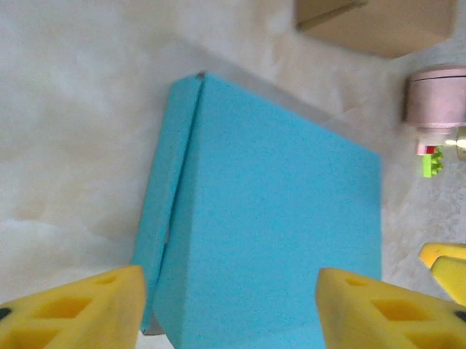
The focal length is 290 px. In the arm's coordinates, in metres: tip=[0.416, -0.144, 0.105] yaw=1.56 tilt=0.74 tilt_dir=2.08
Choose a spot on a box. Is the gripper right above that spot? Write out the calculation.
Box: at (264, 199)
Where the gripper would land: (155, 235)
Error right in the image ≈ 0.056 m
Error up in the image ≈ 0.014 m
Image right, in the arm's axes = (cos(yaw), sin(yaw)) = (cos(1.56), sin(1.56)) = (0.011, 1.000)
Image up, in the arm's axes = (-sin(yaw), cos(yaw)) = (-1.000, 0.011)
Move = error right * image right + error up * image up = 0.056 * (0.011, 1.000) + 0.014 * (-1.000, 0.011) = (-0.013, 0.056) m
New position = tip + move = (0.416, -0.144) + (-0.013, 0.056) = (0.403, -0.088) m
Length of the move = sqrt((-0.013)^2 + 0.056^2) = 0.057 m
Lined up (within 0.02 m)? 0.057 >= 0.02, so no
